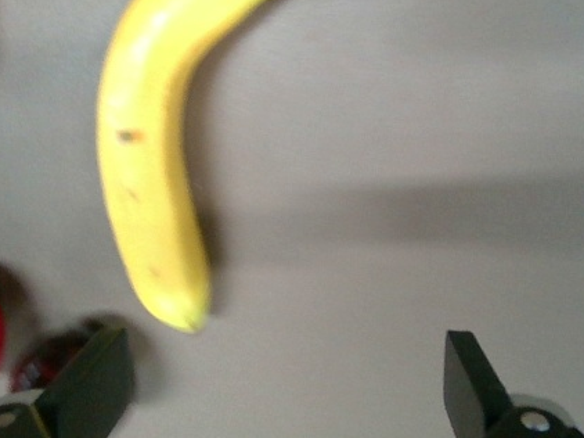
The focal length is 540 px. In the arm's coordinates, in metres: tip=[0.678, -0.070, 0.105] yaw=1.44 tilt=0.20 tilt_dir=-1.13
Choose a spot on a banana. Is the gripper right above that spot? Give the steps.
Banana: pixel (155, 129)
Going straight down, the gripper lands at: (335, 237)
Offset right in the picture ≈ -0.074 m
Offset up in the picture ≈ 0.060 m
Picture right, in the arm's axes = (cos(yaw), sin(yaw)) = (cos(1.44), sin(1.44)) = (0.130, 0.991)
Picture up, in the arm's axes = (-sin(yaw), cos(yaw)) = (-0.991, 0.130)
Move = offset right × picture right + offset up × picture up = -0.074 × (0.130, 0.991) + 0.060 × (-0.991, 0.130) = (-0.069, -0.066) m
Goal = tip + move = (0.678, -0.070) + (-0.069, -0.066) = (0.609, -0.136) m
Distance to move = √((-0.069)² + (-0.066)²) = 0.095 m
Lined up (within 0.02 m)? 0.095 ≥ 0.02, so no
